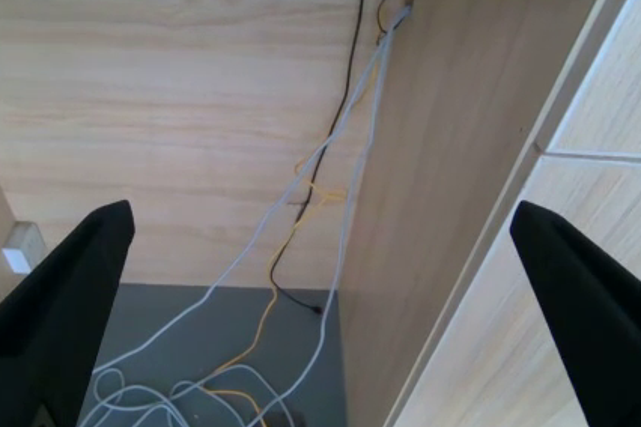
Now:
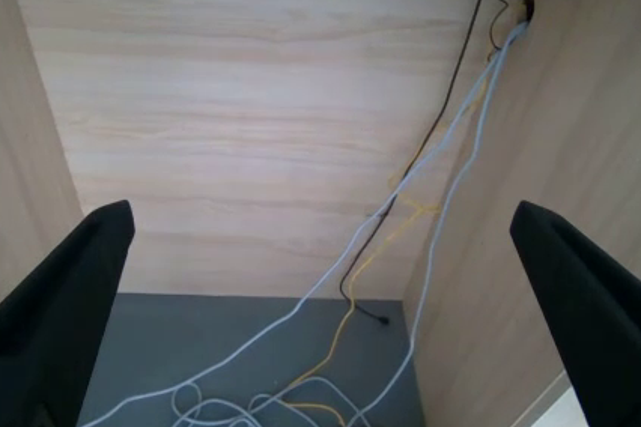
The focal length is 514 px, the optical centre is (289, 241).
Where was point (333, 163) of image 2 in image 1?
[245, 150]
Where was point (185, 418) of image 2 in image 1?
[105, 404]
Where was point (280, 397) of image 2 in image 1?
[202, 384]
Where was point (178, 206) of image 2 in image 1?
[99, 193]
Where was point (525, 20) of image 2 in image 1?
[409, 3]
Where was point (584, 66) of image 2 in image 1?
[439, 46]
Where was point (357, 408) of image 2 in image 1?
[277, 395]
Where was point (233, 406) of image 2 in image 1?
[154, 392]
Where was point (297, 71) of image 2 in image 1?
[195, 57]
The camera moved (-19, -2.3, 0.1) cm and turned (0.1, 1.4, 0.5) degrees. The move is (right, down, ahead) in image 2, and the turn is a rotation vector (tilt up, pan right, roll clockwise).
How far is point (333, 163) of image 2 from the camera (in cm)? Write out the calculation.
Match in image 1: (245, 150)
Lens distortion: small
Corrected for the turn = (245, 150) rotated by (-0.1, -1.4, -0.5) degrees = (232, 151)
Shift in x = 232 - 333 = -101 px
Pixels from centre = 232 - 289 = -57 px
Depth = (focal length * move right - pixels from centre * move ahead) / shift = (514 * (-19) - (-57) * 0.1) / (-101) = (-9766 - (-5.7)) / (-101) = -9760.3 / (-101) = 96.6 cm
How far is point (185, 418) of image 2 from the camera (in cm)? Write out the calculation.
Match in image 1: (105, 404)
Lens distortion: small
Corrected for the turn = (105, 404) rotated by (-0.1, -1.4, -0.5) degrees = (92, 408)
Shift in x = 92 - 185 = -93 px
Pixels from centre = 92 - 289 = -197 px
Depth = (focal length * move right - pixels from centre * move ahead) / shift = (514 * (-19) - (-197) * 0.1) / (-93) = (-9766 - (-19.7)) / (-93) = -9746.3 / (-93) = 104.8 cm
